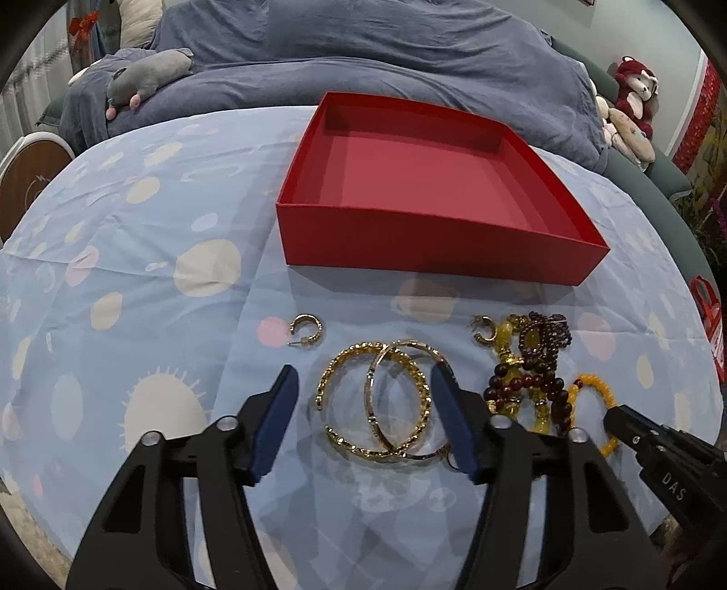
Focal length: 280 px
<question>So how far away from us is the spot at column 284, row 400 in this picture?</question>
<answer>9.2 cm</answer>
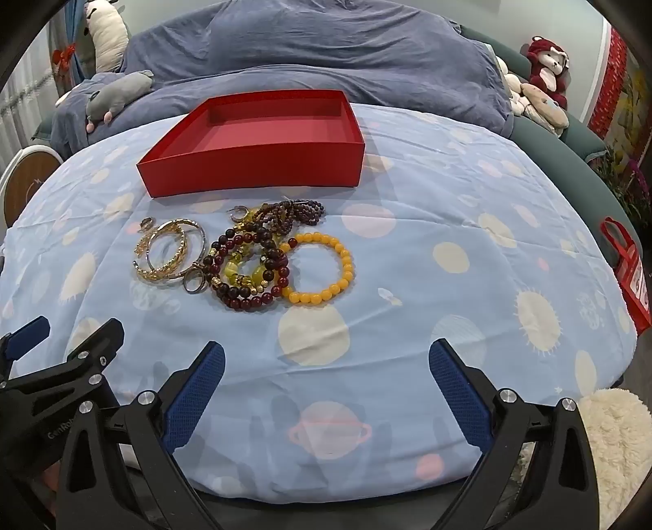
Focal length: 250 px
<question>So how far away from us is the spot at column 527, row 272 in this picture?</question>
<answer>19.8 cm</answer>
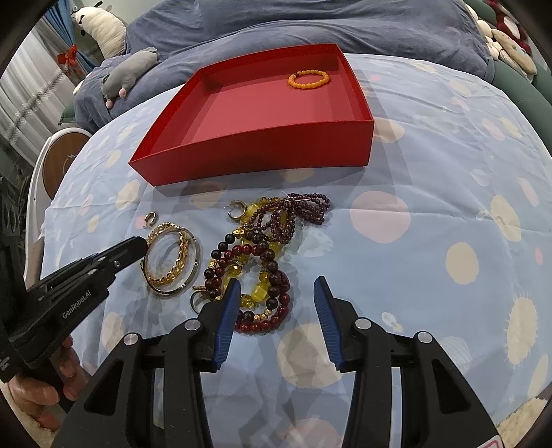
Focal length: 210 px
<question>So how far away from us is the spot at column 408, row 298 in this picture?</question>
<answer>12.1 cm</answer>
